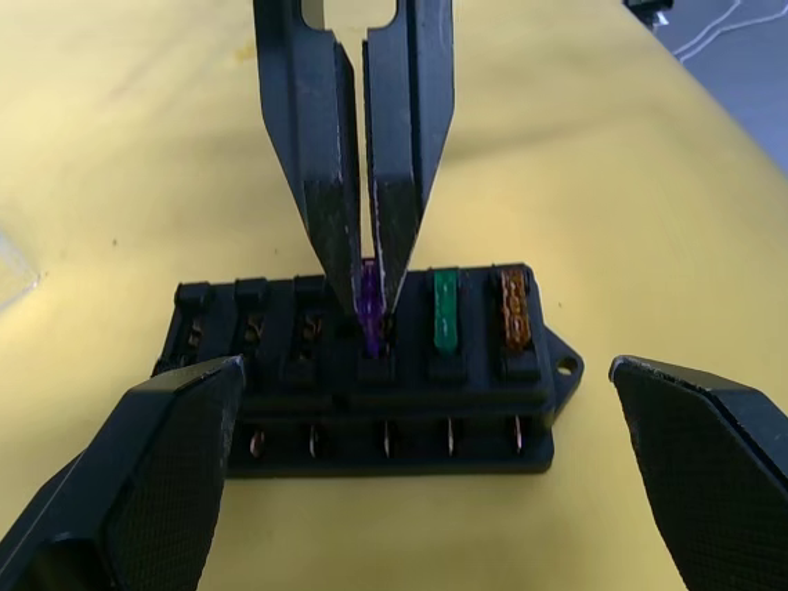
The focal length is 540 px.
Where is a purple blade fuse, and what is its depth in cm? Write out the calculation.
Location: (371, 307)
Opposite edges: (370, 258), (370, 356)
Size in pixels = 356 − 258 = 98 px
True size ≈ 2.4 cm
Distance from the camera = focal length × true size ÷ size in pixels = 540 × 2.4 ÷ 98 = 13.2 cm
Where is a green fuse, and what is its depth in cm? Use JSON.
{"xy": [445, 276], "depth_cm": 13.7}
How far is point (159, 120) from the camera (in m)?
0.233
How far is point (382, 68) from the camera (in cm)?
10.3
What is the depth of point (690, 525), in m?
0.078
